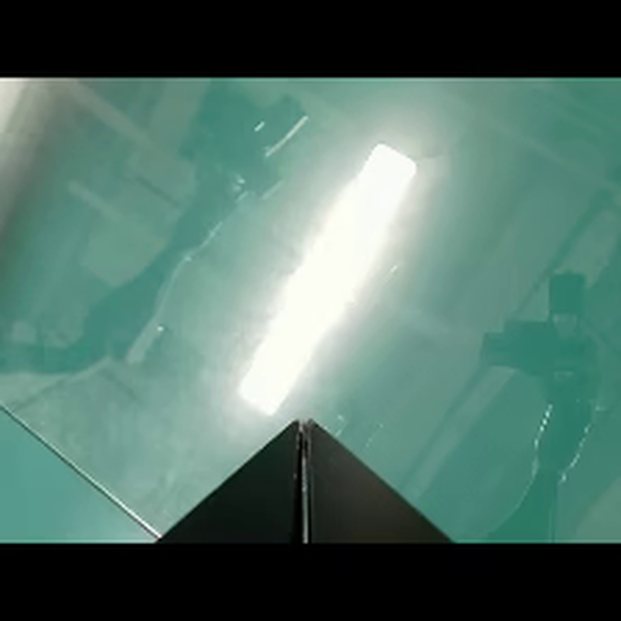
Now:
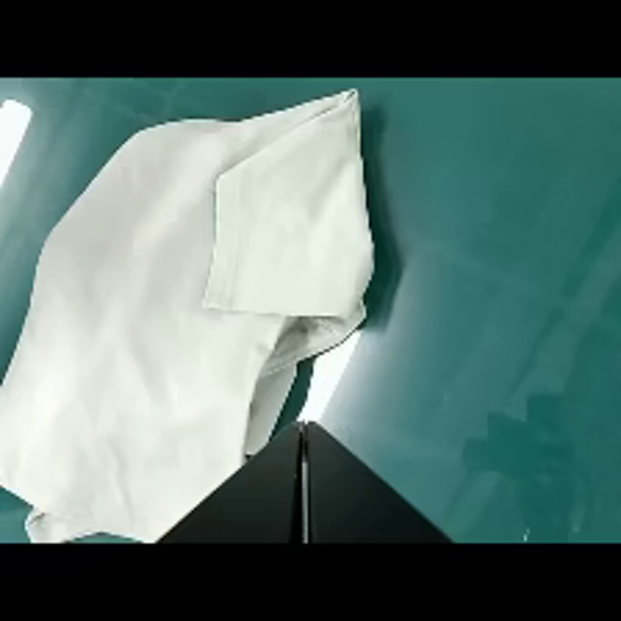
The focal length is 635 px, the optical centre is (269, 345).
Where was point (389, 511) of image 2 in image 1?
on the gripper
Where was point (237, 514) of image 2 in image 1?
on the gripper
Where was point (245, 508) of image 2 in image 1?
on the gripper
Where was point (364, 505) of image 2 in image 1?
on the gripper
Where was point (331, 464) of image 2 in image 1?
on the gripper
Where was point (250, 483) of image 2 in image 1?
on the gripper
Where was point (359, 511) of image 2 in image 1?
on the gripper
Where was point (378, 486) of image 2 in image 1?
on the gripper
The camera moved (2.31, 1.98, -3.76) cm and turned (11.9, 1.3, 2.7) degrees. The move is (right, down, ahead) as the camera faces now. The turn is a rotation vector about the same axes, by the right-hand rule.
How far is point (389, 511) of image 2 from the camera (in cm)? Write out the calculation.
Same point in image 1: it moves with the camera, so can't triangulate
Depth by eye ~ 11.5 cm
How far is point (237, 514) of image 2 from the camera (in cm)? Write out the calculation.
Same point in image 1: it moves with the camera, so can't triangulate
Depth by eye ~ 11.3 cm
